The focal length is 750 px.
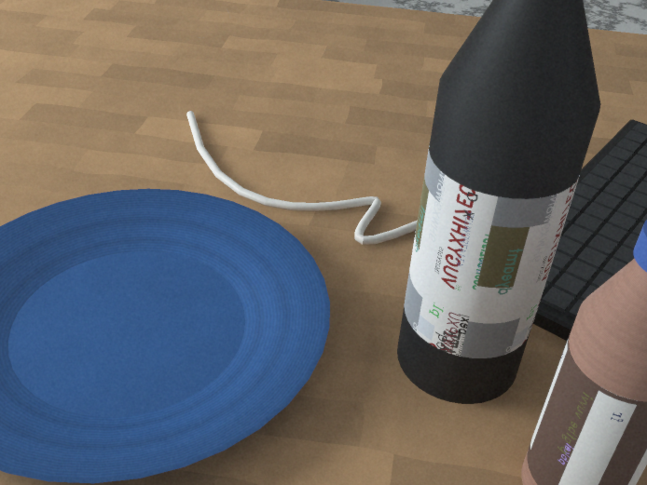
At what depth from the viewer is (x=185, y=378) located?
446 mm

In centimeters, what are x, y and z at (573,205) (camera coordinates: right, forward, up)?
(19.4, 58.4, 2.9)

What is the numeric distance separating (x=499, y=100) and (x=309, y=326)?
0.20 metres

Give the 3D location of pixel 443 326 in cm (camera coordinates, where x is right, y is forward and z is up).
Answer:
(6.6, 41.4, -4.6)

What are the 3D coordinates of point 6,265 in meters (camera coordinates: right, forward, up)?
(-0.214, 0.505, -0.016)

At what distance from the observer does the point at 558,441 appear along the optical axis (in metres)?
0.36

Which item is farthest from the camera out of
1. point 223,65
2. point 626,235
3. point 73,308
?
point 223,65

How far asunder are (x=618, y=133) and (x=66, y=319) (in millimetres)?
499

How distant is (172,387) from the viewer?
0.44 meters

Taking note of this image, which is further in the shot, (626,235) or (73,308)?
(626,235)

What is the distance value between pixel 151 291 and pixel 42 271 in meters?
0.08

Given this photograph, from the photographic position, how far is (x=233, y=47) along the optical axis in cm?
81.9

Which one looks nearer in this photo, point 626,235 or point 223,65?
point 626,235

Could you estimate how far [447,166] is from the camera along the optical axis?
14.28 inches

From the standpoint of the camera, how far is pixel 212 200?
0.56 metres

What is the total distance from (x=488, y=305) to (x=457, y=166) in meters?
0.08

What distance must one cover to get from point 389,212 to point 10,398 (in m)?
0.31

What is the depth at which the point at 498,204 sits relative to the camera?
14.00 inches

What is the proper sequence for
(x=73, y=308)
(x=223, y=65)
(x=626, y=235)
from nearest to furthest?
(x=73, y=308) → (x=626, y=235) → (x=223, y=65)

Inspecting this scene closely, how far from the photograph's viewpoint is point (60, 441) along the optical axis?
39.8 centimetres

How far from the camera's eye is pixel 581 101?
0.33 metres

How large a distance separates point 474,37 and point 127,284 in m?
0.29
